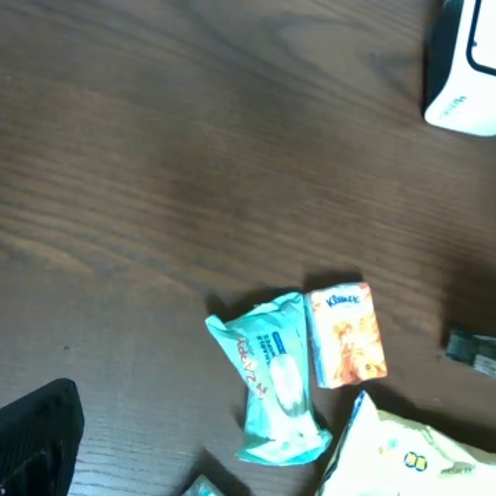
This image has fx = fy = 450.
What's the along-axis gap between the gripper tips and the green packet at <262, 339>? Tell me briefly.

Approximately 18.5 centimetres.

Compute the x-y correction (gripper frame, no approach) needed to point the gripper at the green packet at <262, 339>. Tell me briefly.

You'd move 2.0 centimetres left and 12.4 centimetres down.

